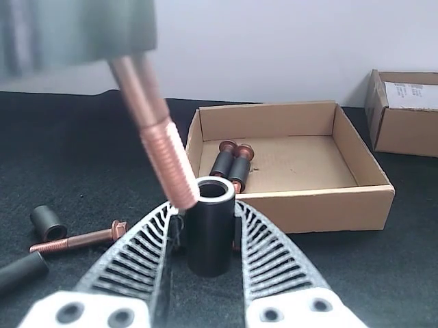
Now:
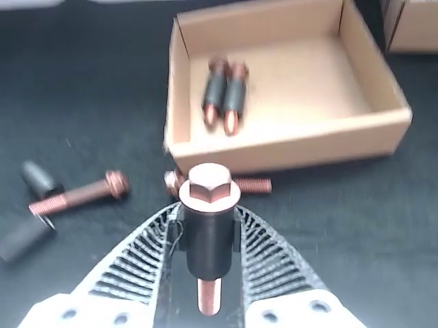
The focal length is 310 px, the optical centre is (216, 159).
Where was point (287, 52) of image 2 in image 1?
[287, 144]
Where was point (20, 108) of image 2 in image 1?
[45, 165]
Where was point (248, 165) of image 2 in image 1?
hidden
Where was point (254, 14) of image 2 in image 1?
[262, 111]
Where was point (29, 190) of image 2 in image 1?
[34, 231]
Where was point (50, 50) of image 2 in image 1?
[83, 125]
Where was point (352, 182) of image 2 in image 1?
[345, 254]
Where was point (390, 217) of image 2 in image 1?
[383, 289]
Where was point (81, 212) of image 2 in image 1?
[78, 258]
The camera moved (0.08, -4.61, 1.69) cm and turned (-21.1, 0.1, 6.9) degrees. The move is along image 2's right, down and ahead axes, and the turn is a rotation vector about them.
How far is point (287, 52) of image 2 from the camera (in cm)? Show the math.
Same point in image 1: (287, 144)
Lens distortion: small
With the camera's turn undone = (287, 144) rotated by (21.1, -0.1, -6.9) degrees = (283, 12)
Parallax in y = 12 - 52 = -40 px
Pixels from centre = 12 - 159 = -147 px
Depth = (focal length × move down - pixels from centre × move ahead) / parallax = (310 × (-4.61) - (-147) × 1.69) / (-40) = (-1429.1 - (-248.43)) / (-40) = -1180.67 / (-40) = 29.5 cm
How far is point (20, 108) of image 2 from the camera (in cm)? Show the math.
Same point in image 1: (45, 165)
Lens distortion: small
With the camera's turn undone = (45, 165) rotated by (21.1, -0.1, -6.9) degrees = (31, 69)
Parallax in y = 69 - 108 = -39 px
Pixels from centre = 69 - 159 = -90 px
Depth = (focal length × move down - pixels from centre × move ahead) / parallax = (310 × (-4.61) - (-90) × 1.69) / (-39) = (-1429.1 - (-152.1)) / (-39) = -1277 / (-39) = 32.7 cm
